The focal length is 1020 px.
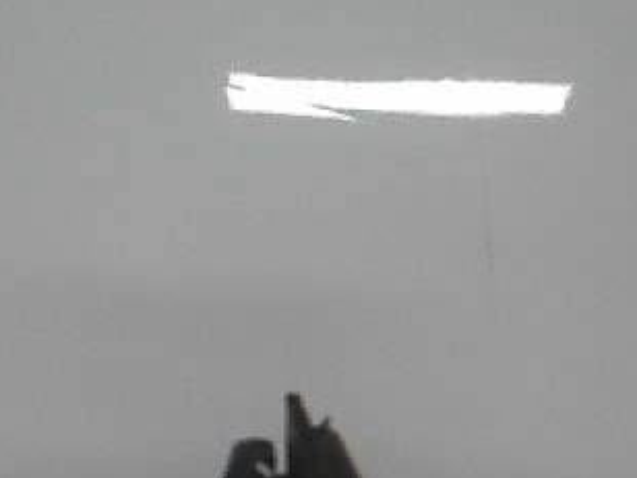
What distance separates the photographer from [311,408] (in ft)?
1.158

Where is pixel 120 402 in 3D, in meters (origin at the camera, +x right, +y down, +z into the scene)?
(-0.069, 0.057, 0.352)

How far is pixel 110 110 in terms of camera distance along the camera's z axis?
1.142ft

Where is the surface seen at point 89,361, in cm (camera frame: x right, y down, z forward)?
(-8.0, 4.2, 35.2)

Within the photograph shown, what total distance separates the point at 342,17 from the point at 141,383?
14.4 cm

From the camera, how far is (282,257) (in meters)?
0.350

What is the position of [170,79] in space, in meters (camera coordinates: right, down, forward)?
(-0.051, -0.055, 0.348)

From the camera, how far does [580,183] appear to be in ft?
1.149

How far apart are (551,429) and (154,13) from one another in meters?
0.197

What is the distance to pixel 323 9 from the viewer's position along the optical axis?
1.142ft

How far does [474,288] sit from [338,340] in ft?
0.164

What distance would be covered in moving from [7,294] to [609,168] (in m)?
0.211

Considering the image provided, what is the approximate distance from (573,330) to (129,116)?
0.553 ft

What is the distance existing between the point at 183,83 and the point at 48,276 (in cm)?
8.1

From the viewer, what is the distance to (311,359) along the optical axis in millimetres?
352

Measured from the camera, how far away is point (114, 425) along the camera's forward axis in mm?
353

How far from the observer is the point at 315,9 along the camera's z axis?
0.348 m

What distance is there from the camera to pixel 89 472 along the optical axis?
0.354 meters
